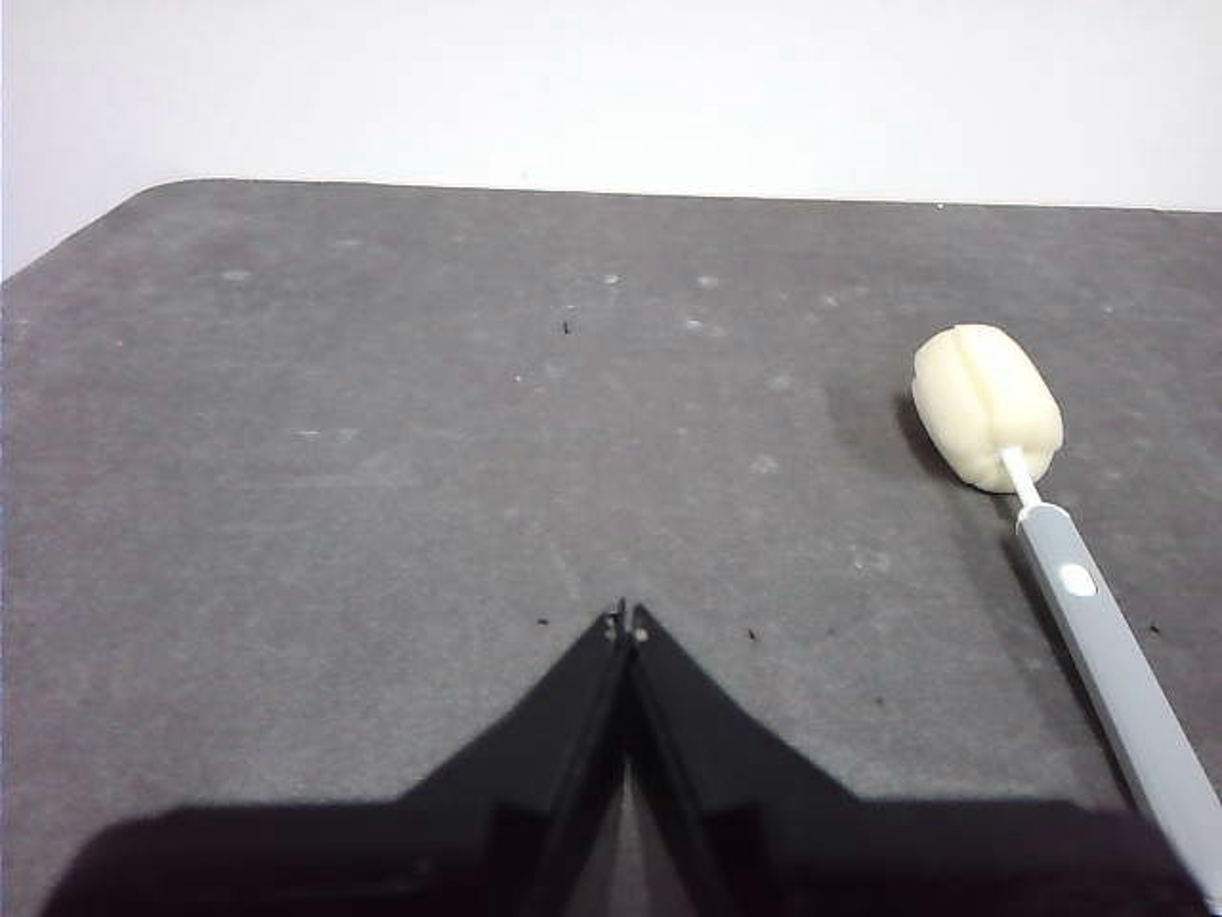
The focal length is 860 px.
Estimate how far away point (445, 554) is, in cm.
32.7
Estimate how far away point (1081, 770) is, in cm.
25.7
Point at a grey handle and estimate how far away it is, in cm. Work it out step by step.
Position in the image: (1165, 774)
Edges: (1101, 721), (1161, 690)
Span in the image = √((1161 - 1101)² + (721 - 690)²) = 68 px
Real span ≈ 2.0 cm
Depth = focal length · real span / span in the image = 860 · 2.0 / 68 = 25.3 cm
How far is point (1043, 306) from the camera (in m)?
0.559
